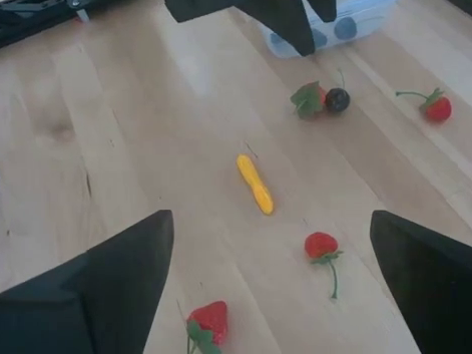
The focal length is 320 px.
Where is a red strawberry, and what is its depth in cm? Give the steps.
Position in the image: (207, 318)
Edge pixels: (187, 327), (226, 327)
Size in pixels = 226 - 187 = 39 px
True size: about 2.9 cm
Distance from the camera = focal length * true size / size in pixels = 320 * 2.9 / 39 = 23.8 cm
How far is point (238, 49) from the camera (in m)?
0.41
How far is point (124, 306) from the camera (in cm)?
7.0
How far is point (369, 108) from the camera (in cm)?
34.2
